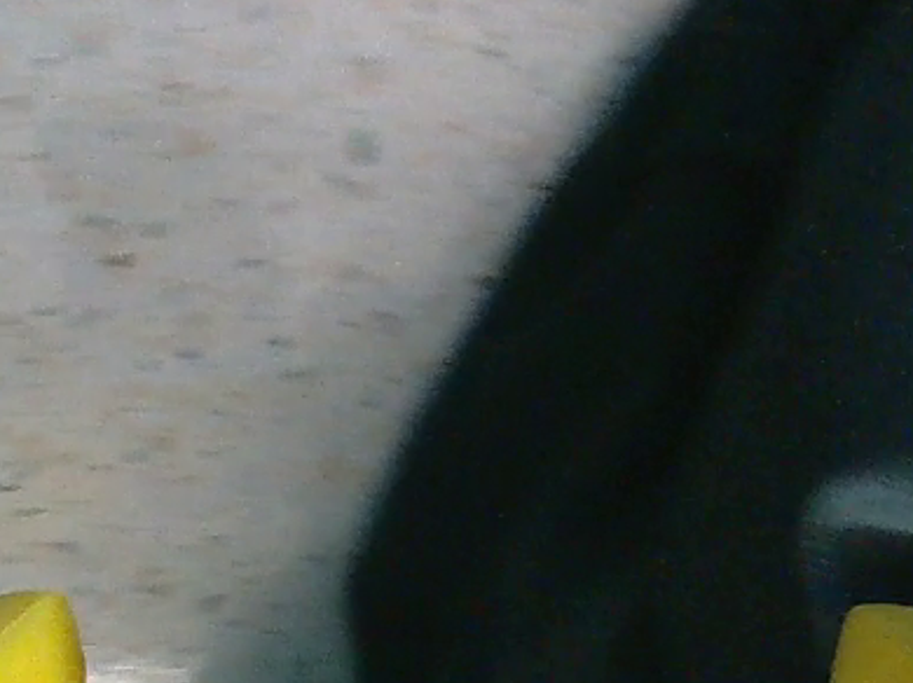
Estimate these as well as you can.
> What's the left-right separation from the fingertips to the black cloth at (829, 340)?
Right by 4.6 cm.
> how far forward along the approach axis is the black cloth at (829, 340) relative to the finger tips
3.1 cm.
